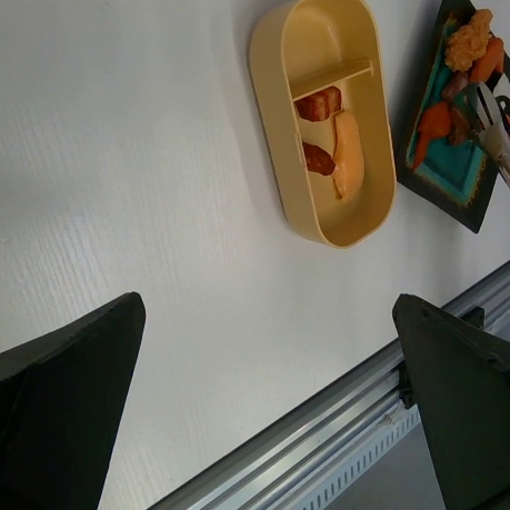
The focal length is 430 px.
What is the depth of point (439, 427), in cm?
11.2
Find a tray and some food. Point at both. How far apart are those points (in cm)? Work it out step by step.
Tray: pixel (313, 43), depth ≈ 34.1 cm
Food: pixel (316, 107), depth ≈ 33.2 cm
Gap across the image ≈ 5.3 cm
Depth gap = 34.1 - 33.2 = 0.9 cm
Straight-line distance = sqrt(gap across the image^2 + depth gap^2) = sqrt(5.3^2 + 0.9^2) = 5.4 cm
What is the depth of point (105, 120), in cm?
25.7
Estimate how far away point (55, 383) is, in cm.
8.9
